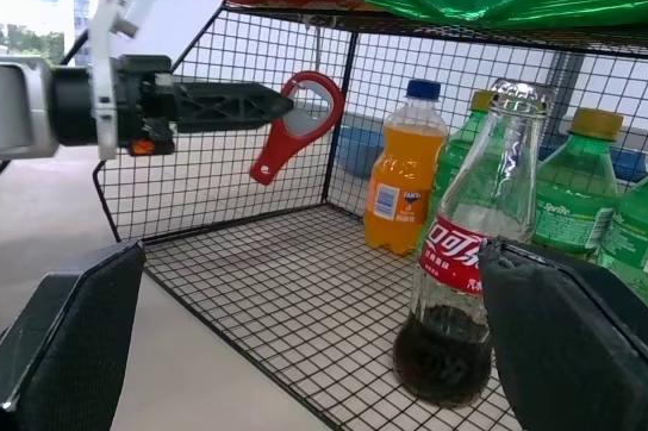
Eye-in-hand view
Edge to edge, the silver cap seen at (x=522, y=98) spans 1.5 centimetres.
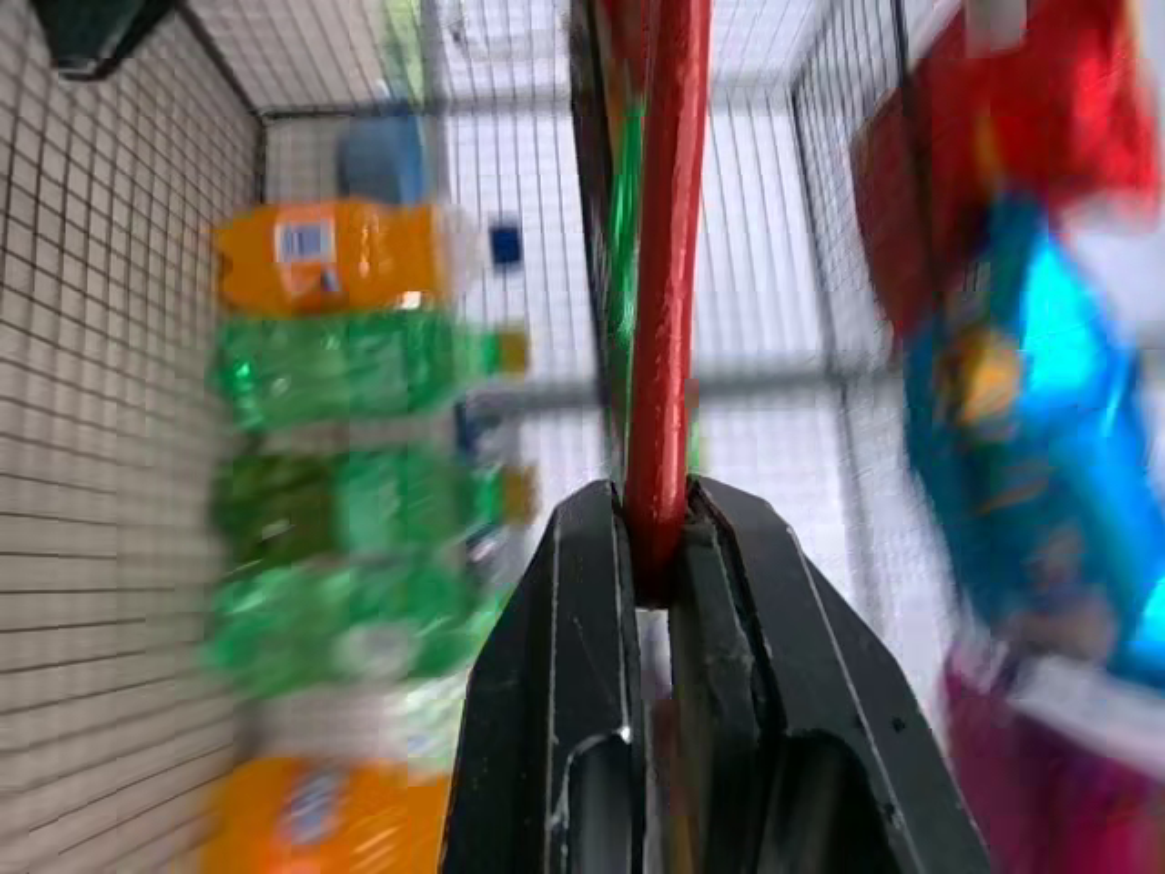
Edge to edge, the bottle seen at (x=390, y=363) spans 5.9 centimetres.
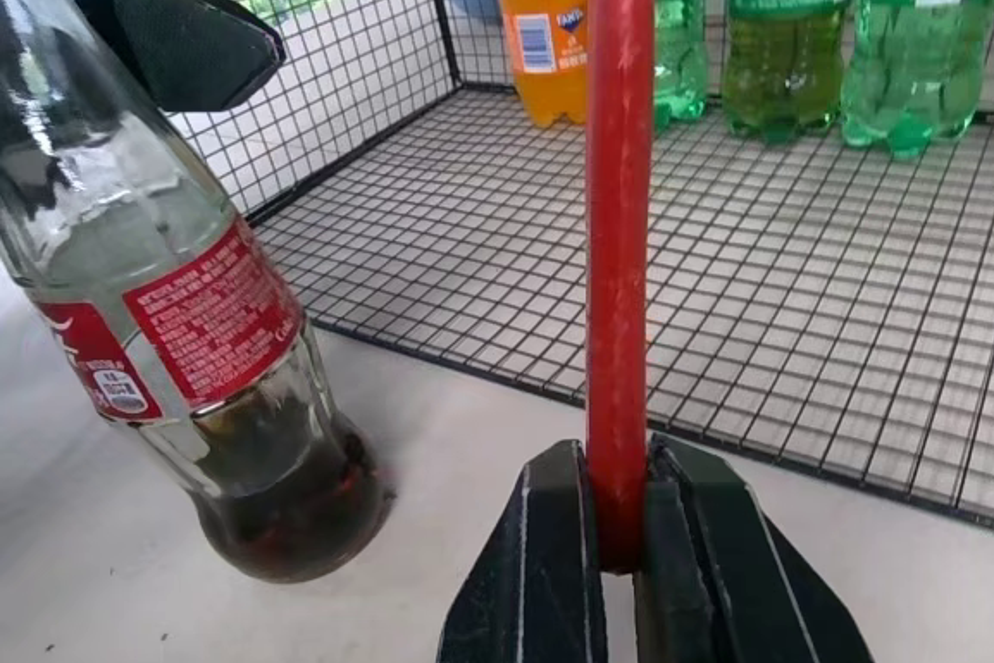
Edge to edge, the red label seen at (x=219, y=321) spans 3.7 centimetres.
